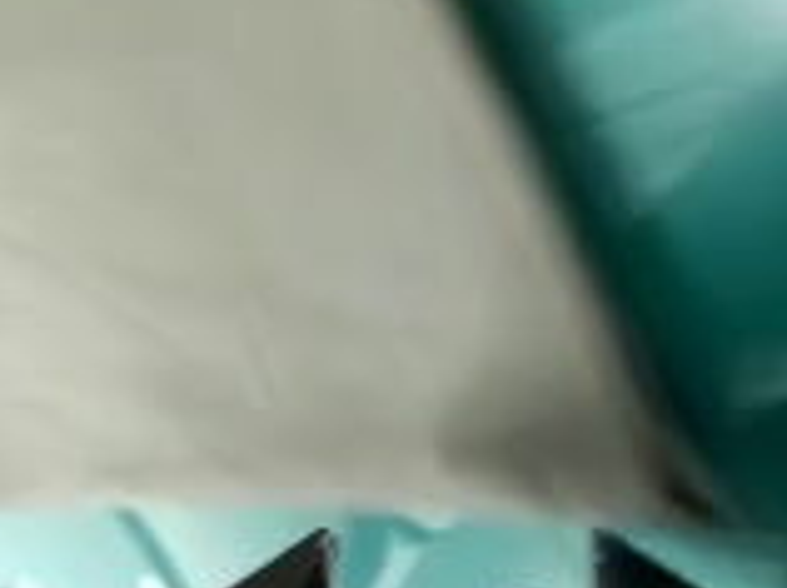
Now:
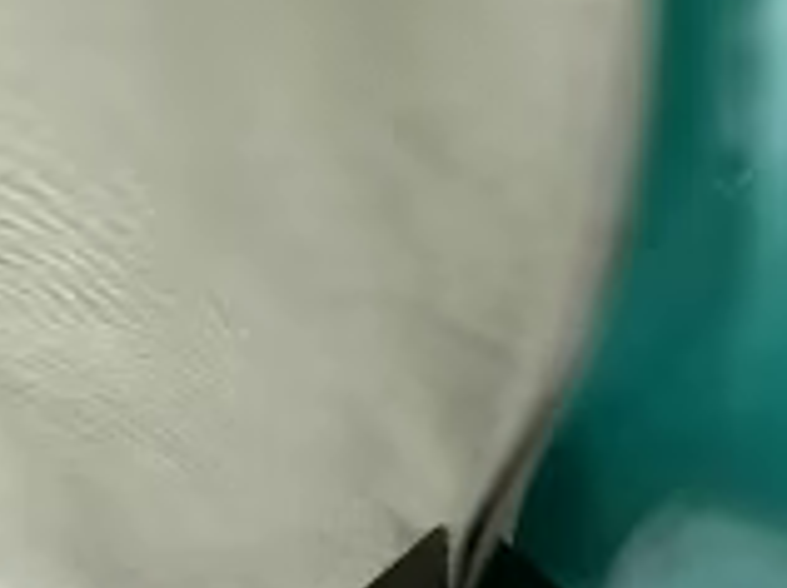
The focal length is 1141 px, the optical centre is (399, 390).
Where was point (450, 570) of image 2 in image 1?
on the gripper
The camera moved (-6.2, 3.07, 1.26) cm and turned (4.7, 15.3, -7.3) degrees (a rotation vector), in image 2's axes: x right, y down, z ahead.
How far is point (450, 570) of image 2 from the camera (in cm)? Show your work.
Match in image 1: it moves with the camera, so can't triangulate
Depth ≈ 15.1 cm
